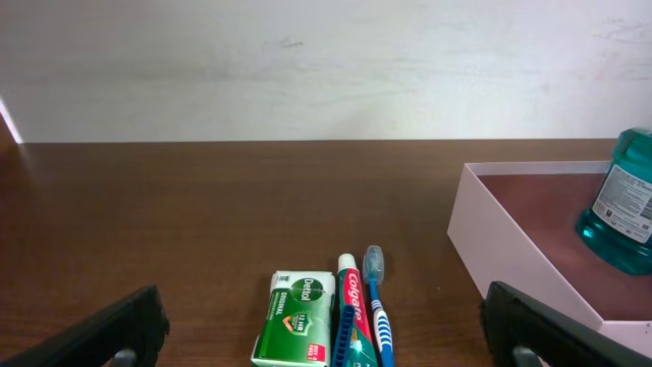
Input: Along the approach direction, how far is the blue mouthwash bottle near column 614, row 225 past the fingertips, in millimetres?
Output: 207 millimetres
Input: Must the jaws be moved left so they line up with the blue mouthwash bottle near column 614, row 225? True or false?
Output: false
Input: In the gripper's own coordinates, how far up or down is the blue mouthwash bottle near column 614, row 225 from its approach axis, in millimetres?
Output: 110 millimetres down
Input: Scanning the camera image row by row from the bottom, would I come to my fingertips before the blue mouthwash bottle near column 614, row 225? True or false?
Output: true
